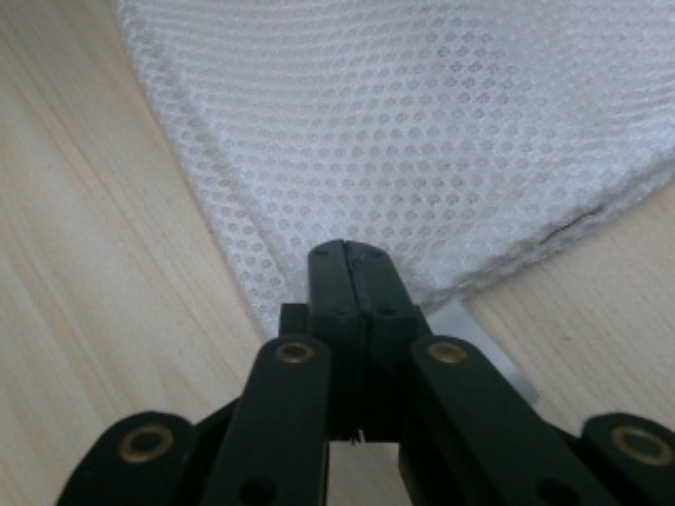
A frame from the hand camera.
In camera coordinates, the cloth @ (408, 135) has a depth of 10.4 centimetres.
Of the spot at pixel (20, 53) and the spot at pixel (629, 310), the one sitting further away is the spot at pixel (20, 53).
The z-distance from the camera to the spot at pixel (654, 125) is 11.5 centimetres.
